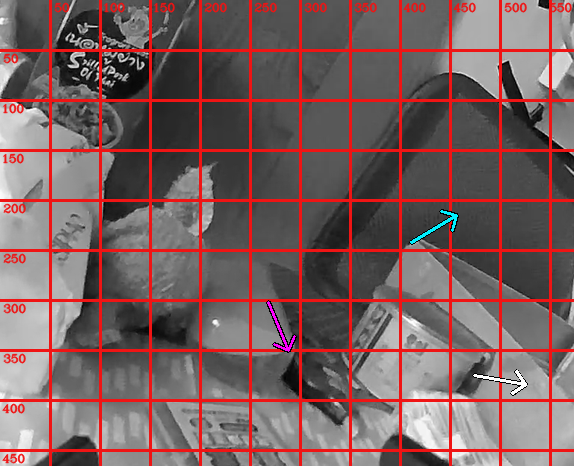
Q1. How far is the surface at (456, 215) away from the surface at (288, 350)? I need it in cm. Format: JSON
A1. {"value_cm": 39}

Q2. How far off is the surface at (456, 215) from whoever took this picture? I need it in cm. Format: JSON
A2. {"value_cm": 59}

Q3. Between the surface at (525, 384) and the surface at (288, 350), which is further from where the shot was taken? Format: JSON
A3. {"value": "surface at (525, 384)"}

